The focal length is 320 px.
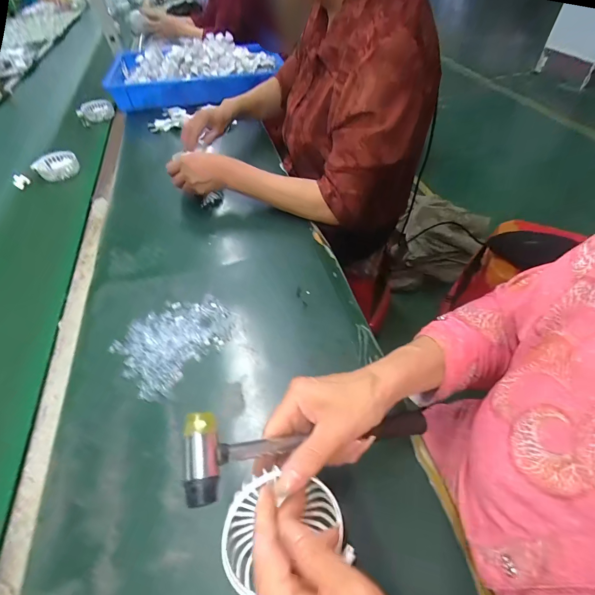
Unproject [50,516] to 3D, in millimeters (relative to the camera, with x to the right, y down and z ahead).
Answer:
(-250, 222, 324)

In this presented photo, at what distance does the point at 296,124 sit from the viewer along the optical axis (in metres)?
0.68

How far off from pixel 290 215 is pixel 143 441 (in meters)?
0.45

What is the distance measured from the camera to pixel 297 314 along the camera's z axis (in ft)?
1.60

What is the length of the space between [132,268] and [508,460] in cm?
57.1

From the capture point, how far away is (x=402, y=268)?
1.42m

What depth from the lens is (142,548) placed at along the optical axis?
0.30 m

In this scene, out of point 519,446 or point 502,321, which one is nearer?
point 519,446

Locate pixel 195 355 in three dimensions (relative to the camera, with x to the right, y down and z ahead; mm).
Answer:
(-139, 79, 436)

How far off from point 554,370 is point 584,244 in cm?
11.5

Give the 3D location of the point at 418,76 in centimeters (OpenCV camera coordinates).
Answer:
(18.0, -32.7, 47.3)

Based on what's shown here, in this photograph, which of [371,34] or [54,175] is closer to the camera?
[371,34]

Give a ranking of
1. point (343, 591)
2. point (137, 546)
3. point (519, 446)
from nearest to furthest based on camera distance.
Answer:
point (343, 591) → point (519, 446) → point (137, 546)

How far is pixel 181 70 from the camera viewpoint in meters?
0.99

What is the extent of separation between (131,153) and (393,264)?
1038mm

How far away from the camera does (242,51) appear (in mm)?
1027

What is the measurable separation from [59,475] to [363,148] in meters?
0.62

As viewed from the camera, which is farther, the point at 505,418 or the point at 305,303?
the point at 305,303

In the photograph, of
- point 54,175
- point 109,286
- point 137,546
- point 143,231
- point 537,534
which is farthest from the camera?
point 54,175

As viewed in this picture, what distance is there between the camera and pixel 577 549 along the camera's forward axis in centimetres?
20.4

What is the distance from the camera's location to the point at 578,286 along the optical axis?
0.827 ft

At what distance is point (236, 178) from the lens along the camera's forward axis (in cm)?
61.8

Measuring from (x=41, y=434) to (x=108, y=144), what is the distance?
762 mm
